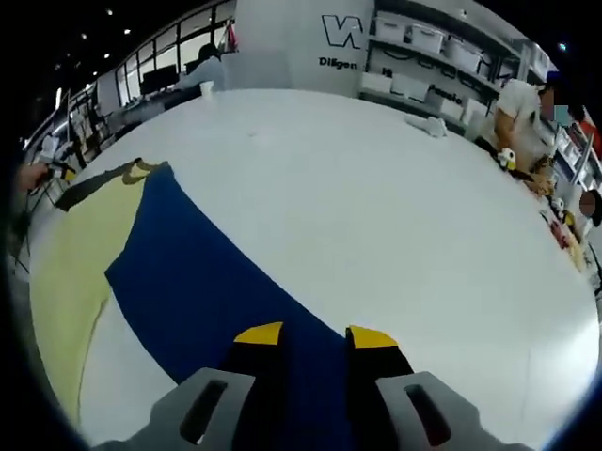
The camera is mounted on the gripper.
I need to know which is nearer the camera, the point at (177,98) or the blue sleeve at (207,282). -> blue sleeve at (207,282)
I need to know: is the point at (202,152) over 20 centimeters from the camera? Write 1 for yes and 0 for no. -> 1
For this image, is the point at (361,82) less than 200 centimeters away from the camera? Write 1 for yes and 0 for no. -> 1
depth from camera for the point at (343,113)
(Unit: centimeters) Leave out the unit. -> 47.9
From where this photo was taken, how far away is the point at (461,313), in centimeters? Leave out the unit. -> 13.9
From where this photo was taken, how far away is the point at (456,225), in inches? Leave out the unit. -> 8.5
